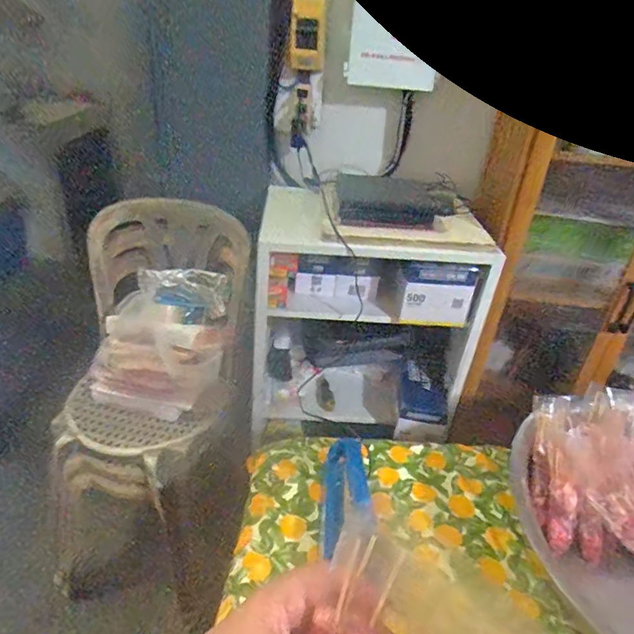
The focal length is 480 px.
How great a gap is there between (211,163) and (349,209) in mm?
462

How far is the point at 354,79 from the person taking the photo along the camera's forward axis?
1.043 metres

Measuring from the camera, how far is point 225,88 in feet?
3.730

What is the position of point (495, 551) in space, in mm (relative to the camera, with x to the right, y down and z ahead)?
(309, 406, 826)

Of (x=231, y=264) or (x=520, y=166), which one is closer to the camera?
(x=520, y=166)

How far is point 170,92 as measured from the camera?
3.673 ft

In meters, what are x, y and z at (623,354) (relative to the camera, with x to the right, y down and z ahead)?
(0.709, 0.087, 1.093)

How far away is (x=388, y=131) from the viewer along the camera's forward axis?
1.127 metres

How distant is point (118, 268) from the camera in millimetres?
1249

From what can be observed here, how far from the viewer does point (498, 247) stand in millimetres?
940

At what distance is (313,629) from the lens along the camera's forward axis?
318 mm

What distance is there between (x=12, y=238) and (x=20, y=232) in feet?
0.191

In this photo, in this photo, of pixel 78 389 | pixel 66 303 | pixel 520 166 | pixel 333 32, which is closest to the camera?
pixel 520 166

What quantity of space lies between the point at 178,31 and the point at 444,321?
855 millimetres

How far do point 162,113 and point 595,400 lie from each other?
1157 mm

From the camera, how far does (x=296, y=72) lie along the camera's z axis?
1084 millimetres

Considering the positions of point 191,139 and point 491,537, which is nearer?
point 491,537

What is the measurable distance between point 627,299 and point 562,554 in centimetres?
53.3

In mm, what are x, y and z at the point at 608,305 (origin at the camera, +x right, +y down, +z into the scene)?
(633, -24, 1026)

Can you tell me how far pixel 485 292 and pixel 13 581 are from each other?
1412mm

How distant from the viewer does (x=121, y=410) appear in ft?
3.661

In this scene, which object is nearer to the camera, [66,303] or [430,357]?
[430,357]

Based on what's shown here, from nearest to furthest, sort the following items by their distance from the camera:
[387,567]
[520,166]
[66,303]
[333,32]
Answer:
[387,567]
[520,166]
[333,32]
[66,303]
